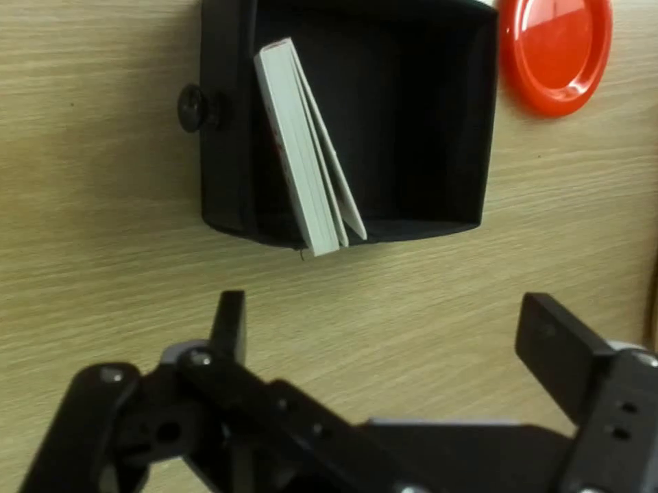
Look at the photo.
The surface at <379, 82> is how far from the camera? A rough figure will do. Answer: 34 cm
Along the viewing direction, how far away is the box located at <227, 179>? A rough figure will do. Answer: 26 cm
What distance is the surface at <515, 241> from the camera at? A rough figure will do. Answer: 46 cm
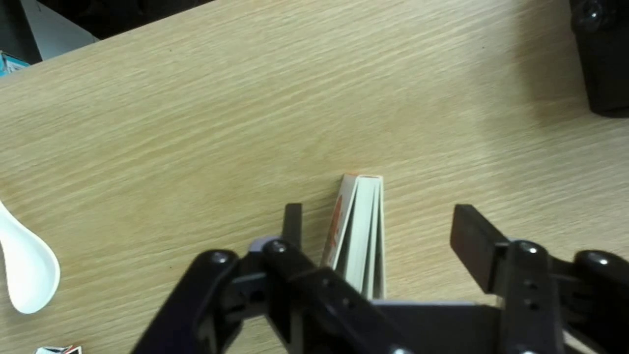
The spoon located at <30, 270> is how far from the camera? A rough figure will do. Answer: 28 cm
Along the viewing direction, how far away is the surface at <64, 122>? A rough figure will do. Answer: 28 cm
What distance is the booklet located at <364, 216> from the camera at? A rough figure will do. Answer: 22 cm
